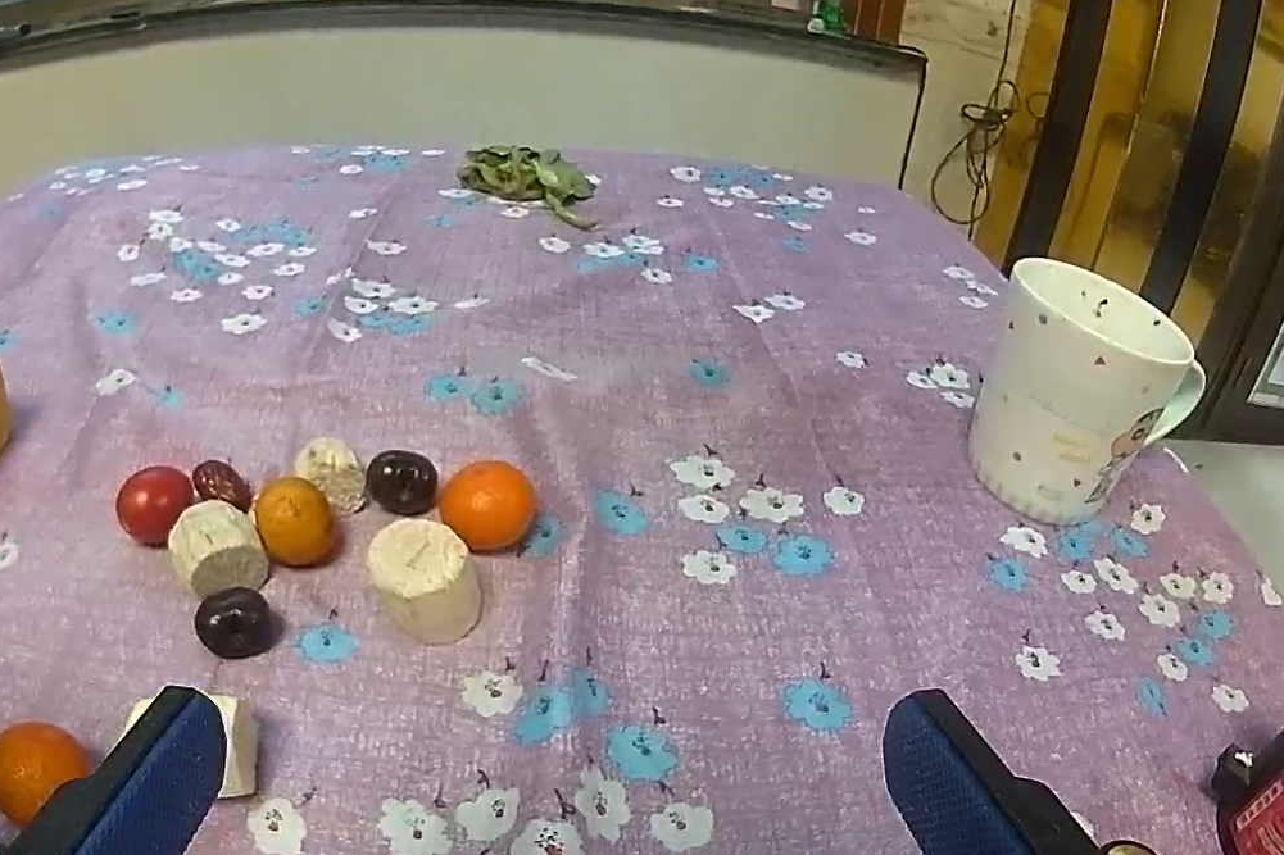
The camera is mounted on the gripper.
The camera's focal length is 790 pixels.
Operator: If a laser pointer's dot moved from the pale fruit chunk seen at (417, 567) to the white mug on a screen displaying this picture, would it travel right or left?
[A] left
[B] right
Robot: B
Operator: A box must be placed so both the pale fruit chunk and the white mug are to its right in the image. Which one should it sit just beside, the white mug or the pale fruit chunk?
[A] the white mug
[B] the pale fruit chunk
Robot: B
